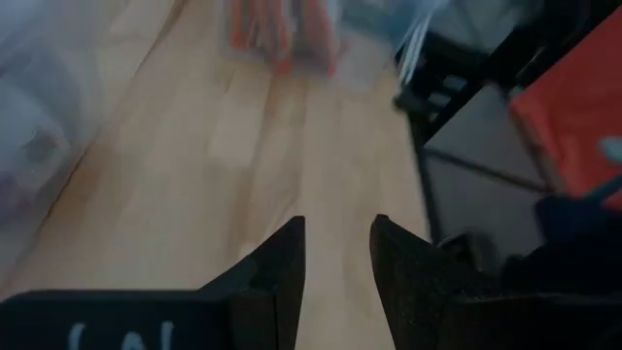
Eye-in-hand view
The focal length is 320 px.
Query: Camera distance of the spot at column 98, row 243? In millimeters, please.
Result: 225 millimeters.
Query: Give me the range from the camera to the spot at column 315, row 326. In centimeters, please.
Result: 25.1 centimeters from the camera.
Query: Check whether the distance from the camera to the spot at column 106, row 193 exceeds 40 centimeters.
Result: no
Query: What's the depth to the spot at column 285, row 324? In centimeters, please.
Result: Maybe 7.0 centimeters.
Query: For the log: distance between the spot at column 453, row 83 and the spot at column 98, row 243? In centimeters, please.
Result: That's roughly 64.8 centimeters.
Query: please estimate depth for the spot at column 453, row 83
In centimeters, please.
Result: The spot at column 453, row 83 sits about 63.6 centimeters away.
